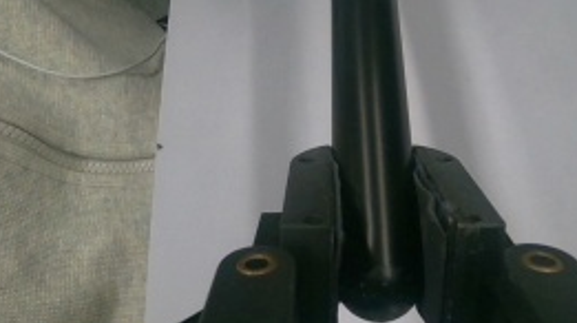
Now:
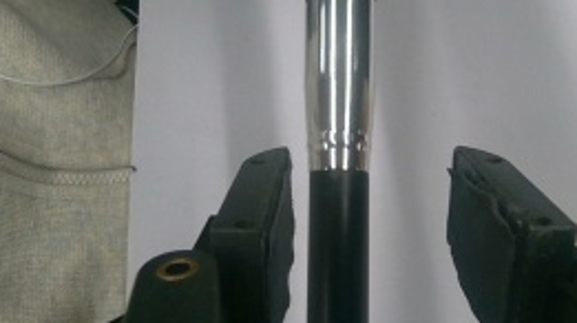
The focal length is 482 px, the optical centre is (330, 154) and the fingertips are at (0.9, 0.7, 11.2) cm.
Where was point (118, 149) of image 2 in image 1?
[147, 139]
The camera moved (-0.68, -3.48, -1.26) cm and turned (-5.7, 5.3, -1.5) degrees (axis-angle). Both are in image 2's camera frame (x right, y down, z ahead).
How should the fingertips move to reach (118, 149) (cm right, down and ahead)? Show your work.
Match in image 1: (147, 139)
Lens distortion: small
With the camera's turn undone = (147, 139) rotated by (5.7, -5.3, 1.5) degrees = (93, 83)
Shift in y = 83 - 149 = -66 px
Pixels from centre = 83 - 154 = -71 px
Depth = (focal length · move down - pixels from centre · move ahead) / shift = (482 · (-3.48) - (-71) · (-1.26)) / (-66) = (-1677.36 - 89.46) / (-66) = -1766.82 / (-66) = 26.8 cm
Right of the camera = (x - centre x) · depth / focal length = (118 - 330) · 26.8 / 482 = -11.8 cm
Down from the camera = (y - centre y) · depth / focal length = (149 - 154) · 26.8 / 482 = -0.3 cm
Offset = (right, down, depth) - fingertips = (-11.8, -0.3, 26.8) - (0.9, 0.7, 11.2) = (-12.7, -1.0, 15.6) cm
Between the fingers? no
